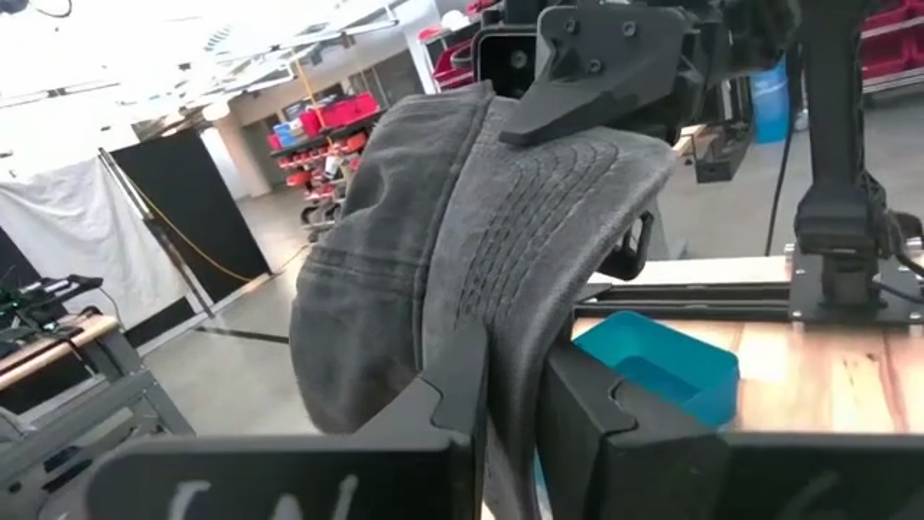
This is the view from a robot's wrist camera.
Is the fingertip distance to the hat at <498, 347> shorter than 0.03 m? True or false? True
